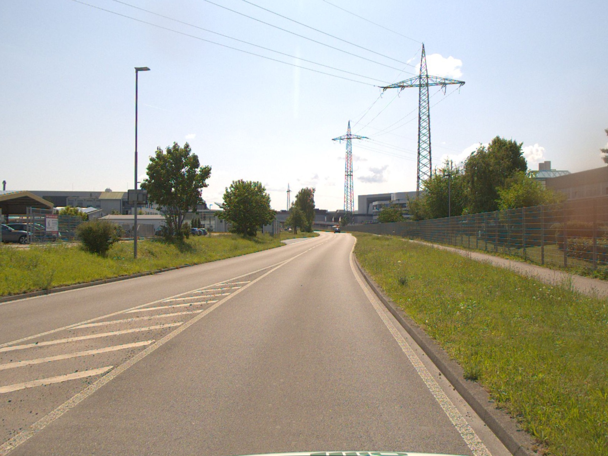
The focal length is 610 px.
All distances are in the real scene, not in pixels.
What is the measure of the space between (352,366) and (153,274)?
16494 mm

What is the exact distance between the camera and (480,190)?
56.0 meters

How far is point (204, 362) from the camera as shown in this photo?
709 centimetres

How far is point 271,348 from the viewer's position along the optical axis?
7.86 metres

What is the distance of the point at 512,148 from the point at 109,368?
2395 inches

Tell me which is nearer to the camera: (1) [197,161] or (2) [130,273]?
(2) [130,273]

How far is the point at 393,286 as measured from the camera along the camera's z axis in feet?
45.0

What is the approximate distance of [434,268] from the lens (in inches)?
779

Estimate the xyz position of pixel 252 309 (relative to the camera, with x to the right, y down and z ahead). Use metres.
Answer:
(-0.98, 1.48, 11.74)

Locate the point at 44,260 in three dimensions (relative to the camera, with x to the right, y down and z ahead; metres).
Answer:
(-7.97, 0.94, 19.16)

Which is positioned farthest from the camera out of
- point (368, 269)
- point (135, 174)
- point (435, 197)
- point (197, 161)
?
point (435, 197)

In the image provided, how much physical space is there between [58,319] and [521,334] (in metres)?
7.57

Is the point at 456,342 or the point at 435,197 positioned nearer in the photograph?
the point at 456,342

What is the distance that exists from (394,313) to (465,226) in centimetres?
2832

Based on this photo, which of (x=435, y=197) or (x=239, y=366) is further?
(x=435, y=197)

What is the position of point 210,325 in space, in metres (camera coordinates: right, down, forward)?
(-1.49, 1.48, 9.86)

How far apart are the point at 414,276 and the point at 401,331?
24.4ft

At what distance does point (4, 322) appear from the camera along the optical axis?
1056 cm

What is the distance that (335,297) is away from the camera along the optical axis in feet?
45.2

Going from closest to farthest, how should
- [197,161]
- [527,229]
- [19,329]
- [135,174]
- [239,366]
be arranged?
[239,366] → [19,329] → [527,229] → [135,174] → [197,161]

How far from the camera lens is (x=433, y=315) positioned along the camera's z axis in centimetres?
911

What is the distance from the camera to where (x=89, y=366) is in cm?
701

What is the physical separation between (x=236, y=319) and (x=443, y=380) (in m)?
4.99
